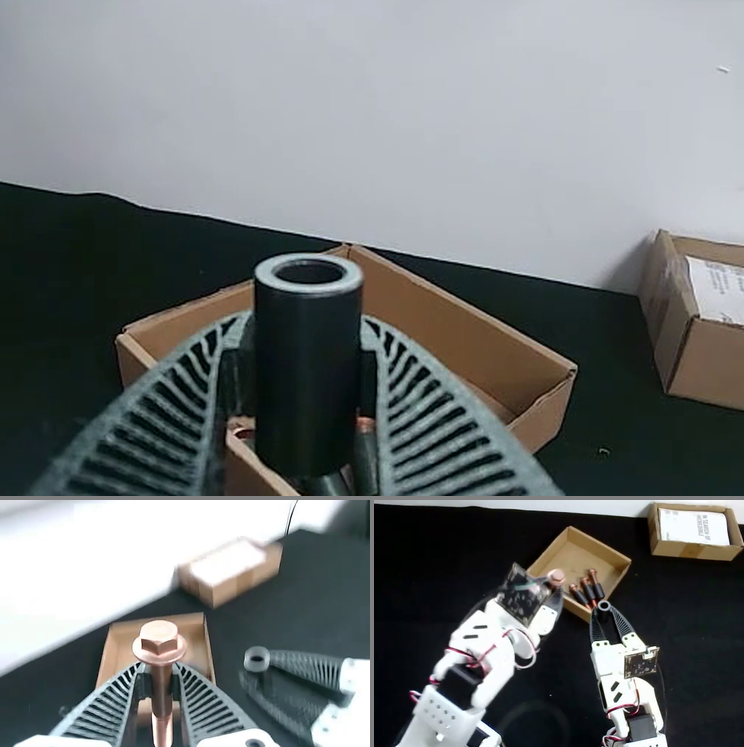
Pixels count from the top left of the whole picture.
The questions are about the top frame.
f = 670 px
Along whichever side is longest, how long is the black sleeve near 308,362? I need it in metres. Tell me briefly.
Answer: The estimate for the length of the black sleeve near 308,362 is 0.04 m.
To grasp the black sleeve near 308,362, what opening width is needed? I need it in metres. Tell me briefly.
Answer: The physical width of the black sleeve near 308,362 comes out to 0.02 m.
